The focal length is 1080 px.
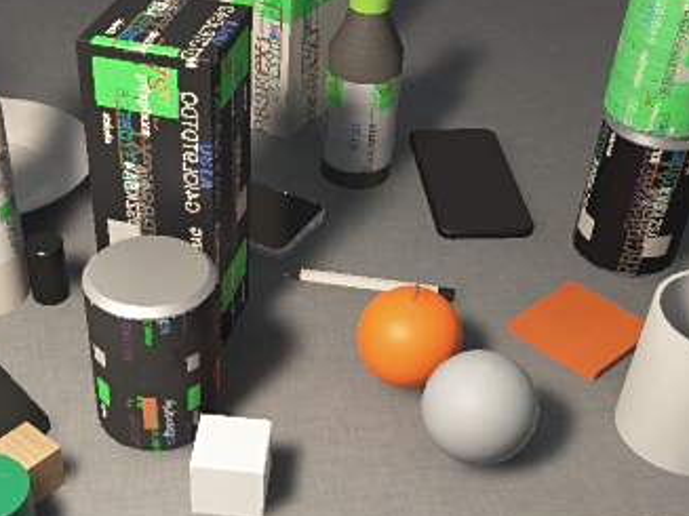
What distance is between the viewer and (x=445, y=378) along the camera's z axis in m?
0.612

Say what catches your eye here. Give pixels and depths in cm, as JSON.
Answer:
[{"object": "phone", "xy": [468, 184], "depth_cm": 87.3}, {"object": "can", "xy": [681, 43], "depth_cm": 69.5}]

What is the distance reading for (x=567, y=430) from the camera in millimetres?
667

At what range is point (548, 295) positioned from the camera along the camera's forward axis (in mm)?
763

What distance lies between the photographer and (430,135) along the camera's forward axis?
931 mm

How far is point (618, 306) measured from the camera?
0.759 metres

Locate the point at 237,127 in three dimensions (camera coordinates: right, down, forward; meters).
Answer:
(-0.064, -0.075, 0.643)

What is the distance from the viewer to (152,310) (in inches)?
22.14

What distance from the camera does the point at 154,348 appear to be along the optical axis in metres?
0.574

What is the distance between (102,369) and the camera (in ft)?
1.956

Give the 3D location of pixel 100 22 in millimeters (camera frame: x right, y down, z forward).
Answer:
(-134, -127, 601)
